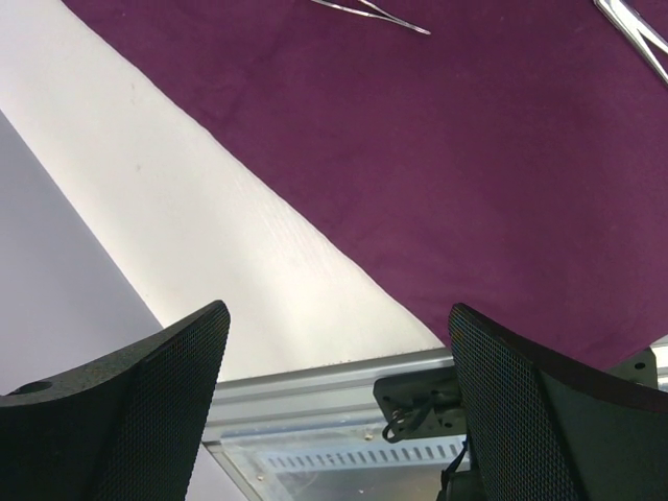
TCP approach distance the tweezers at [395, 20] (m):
0.134
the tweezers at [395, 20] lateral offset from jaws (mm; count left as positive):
-27
